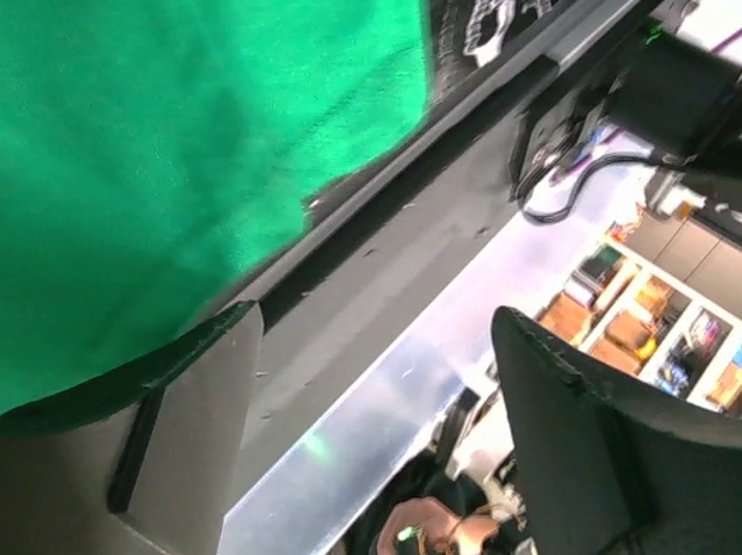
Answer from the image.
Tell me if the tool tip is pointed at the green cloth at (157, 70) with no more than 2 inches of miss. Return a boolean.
False
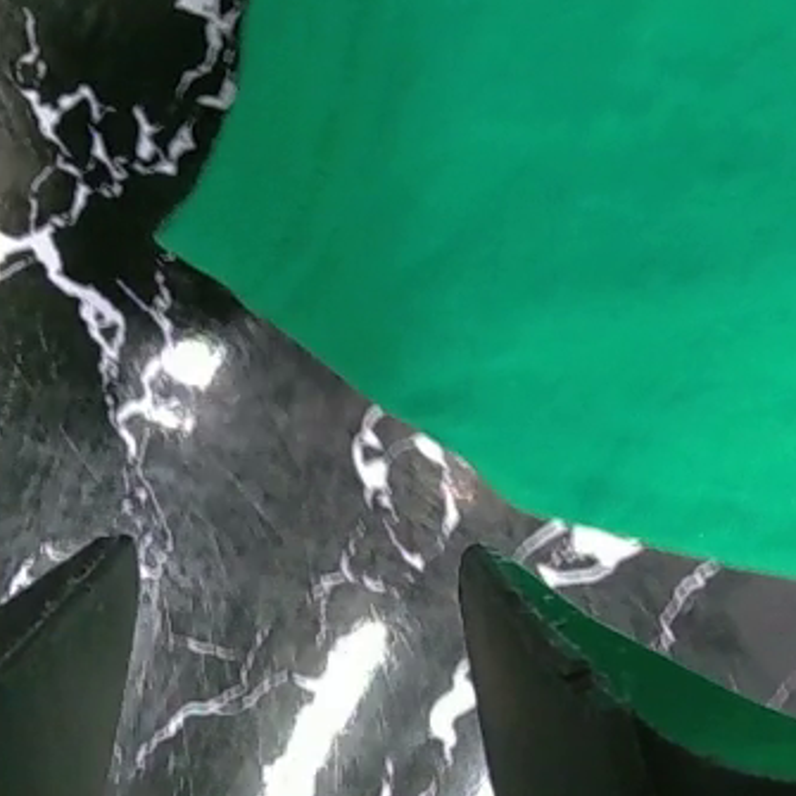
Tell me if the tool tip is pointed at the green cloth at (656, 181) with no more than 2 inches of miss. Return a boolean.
False
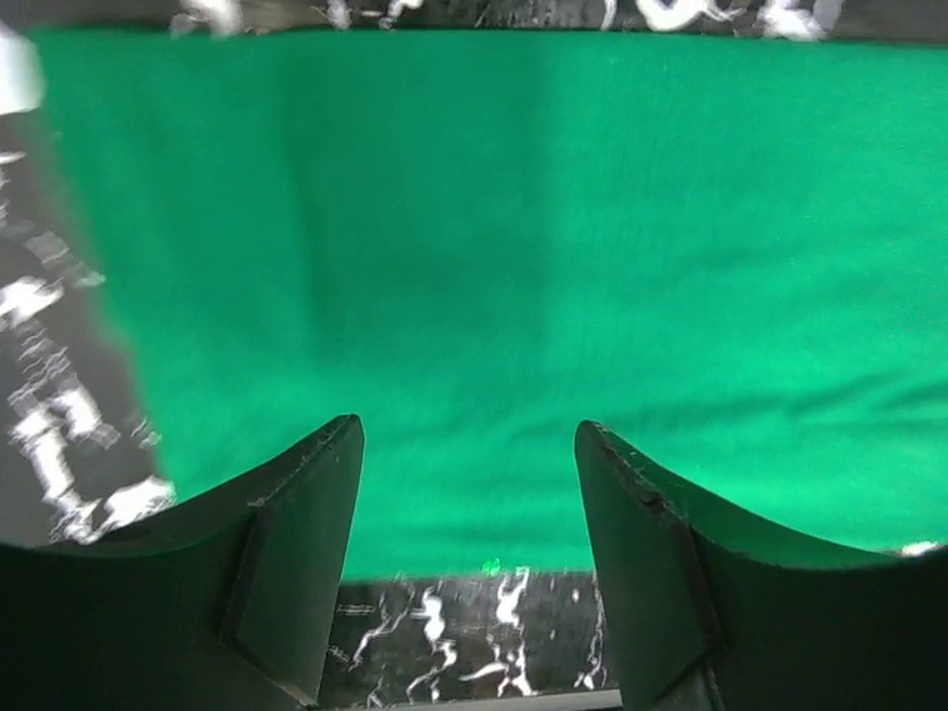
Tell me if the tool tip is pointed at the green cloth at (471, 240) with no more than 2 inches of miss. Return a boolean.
True
